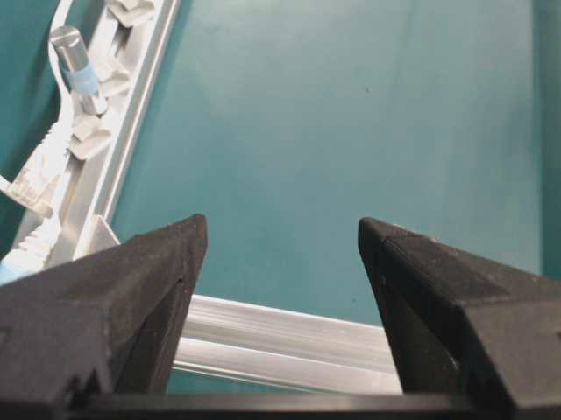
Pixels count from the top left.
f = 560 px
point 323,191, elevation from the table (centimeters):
0.0
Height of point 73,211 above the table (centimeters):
3.1
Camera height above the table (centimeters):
26.2
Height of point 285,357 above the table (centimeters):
3.0
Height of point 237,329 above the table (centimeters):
2.9
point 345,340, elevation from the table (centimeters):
2.9
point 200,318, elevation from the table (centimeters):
2.8
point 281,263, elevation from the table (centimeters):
0.0
